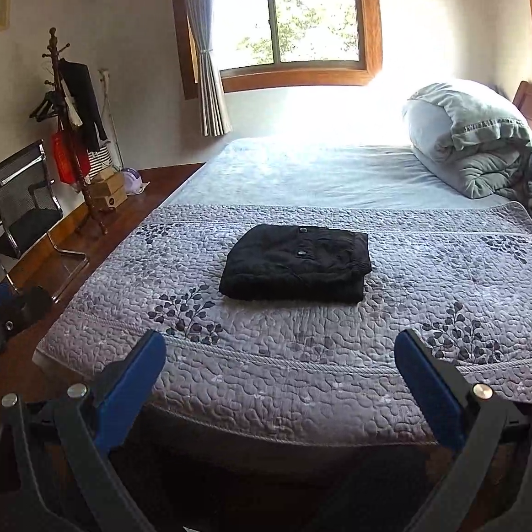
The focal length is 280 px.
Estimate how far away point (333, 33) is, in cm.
171.2
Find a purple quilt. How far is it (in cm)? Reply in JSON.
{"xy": [371, 344], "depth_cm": 51.3}
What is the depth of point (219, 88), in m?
1.924
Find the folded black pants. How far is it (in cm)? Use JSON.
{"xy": [298, 262], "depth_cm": 62.3}
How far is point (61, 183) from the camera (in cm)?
176.9
